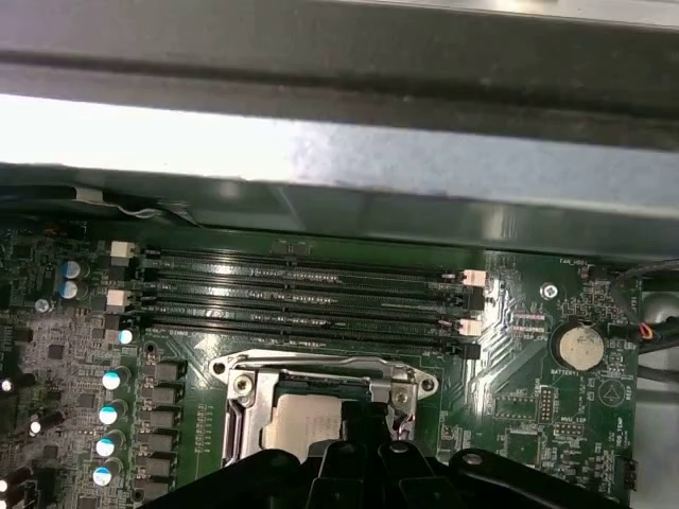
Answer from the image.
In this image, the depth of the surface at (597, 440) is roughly 0.189 m.
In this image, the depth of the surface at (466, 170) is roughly 0.043 m.
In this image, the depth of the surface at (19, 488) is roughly 0.181 m.
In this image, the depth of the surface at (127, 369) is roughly 0.188 m.
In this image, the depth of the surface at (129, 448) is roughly 0.187 m.
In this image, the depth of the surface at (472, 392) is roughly 0.189 m.
